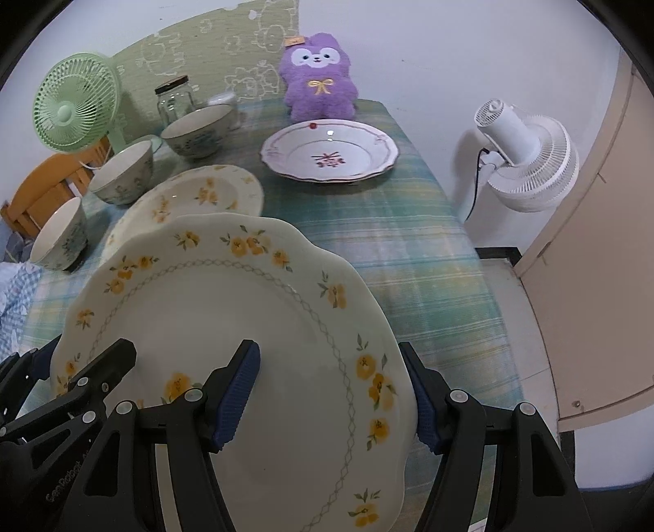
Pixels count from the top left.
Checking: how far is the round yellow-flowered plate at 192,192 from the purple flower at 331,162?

about 18.4 cm

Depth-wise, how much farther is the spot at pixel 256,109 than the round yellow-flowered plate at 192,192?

about 18.0 cm

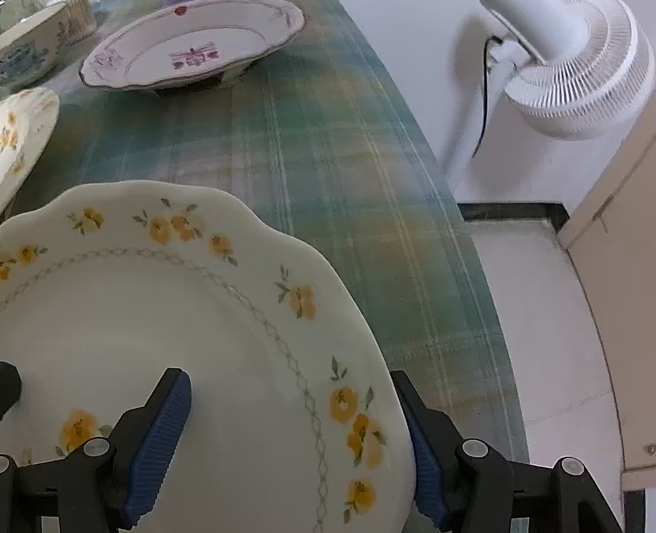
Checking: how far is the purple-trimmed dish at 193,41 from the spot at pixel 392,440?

about 32.2 cm

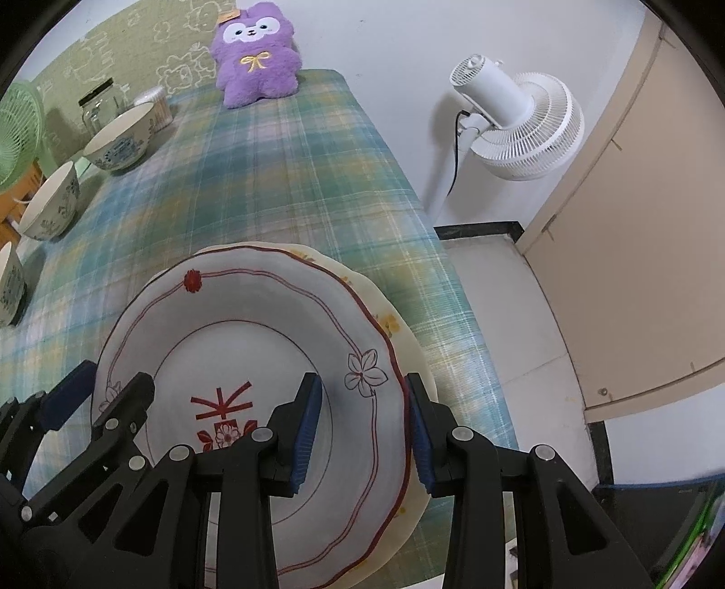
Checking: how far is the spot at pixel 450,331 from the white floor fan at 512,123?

about 49.0 cm

